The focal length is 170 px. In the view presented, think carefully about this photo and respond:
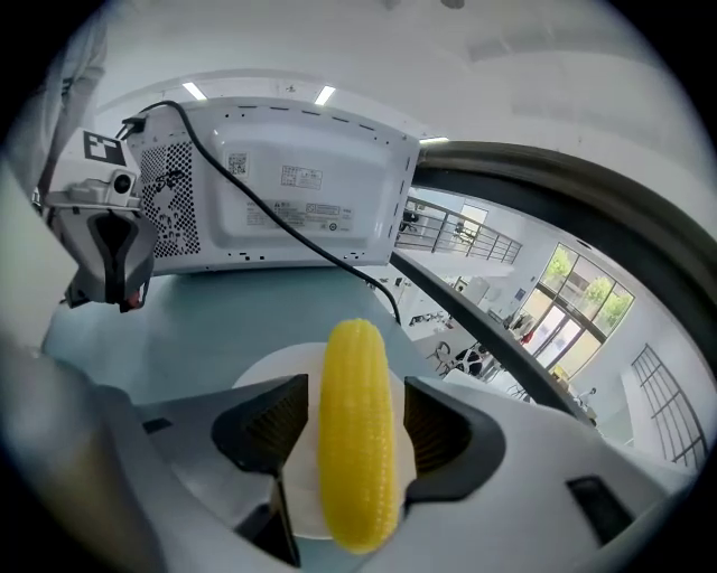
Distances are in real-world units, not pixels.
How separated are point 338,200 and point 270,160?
0.322ft

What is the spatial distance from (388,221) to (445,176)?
11.7 cm

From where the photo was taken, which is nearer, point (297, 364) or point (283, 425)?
point (283, 425)

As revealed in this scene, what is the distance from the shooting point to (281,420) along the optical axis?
6.3 centimetres

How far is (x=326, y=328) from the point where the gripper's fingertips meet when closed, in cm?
11.2

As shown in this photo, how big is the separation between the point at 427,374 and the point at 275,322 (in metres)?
0.200

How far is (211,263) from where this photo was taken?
208 millimetres

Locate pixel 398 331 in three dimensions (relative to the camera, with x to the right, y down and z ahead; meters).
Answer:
(0.058, 0.063, 0.241)

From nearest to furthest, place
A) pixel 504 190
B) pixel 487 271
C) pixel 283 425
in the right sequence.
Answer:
pixel 283 425
pixel 504 190
pixel 487 271

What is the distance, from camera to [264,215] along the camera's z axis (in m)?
0.185

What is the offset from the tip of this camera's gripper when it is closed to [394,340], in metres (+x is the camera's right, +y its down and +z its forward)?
(0.057, 0.018, 0.118)

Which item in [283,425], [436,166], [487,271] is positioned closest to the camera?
[283,425]

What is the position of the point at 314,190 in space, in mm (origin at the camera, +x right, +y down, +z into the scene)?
(-56, -123, 190)

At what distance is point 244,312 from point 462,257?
441.1cm

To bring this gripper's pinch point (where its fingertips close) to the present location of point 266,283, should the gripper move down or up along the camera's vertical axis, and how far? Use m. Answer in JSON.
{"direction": "up", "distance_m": 0.062}

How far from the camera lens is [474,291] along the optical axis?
199.62 inches

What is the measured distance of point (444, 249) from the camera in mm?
3325

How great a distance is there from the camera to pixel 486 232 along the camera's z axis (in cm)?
364.8

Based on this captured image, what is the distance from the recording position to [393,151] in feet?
0.703

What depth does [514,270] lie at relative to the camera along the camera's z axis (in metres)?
4.583

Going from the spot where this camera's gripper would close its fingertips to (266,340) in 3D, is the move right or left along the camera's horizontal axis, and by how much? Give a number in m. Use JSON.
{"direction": "left", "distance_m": 0.098}

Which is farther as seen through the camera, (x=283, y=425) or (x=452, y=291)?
(x=452, y=291)

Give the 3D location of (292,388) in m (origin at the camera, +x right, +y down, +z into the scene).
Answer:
(-0.034, 0.051, 0.076)

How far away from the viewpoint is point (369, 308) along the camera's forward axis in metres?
0.267

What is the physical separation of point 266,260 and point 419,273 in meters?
0.273

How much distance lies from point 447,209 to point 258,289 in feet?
11.063

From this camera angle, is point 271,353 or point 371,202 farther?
point 371,202
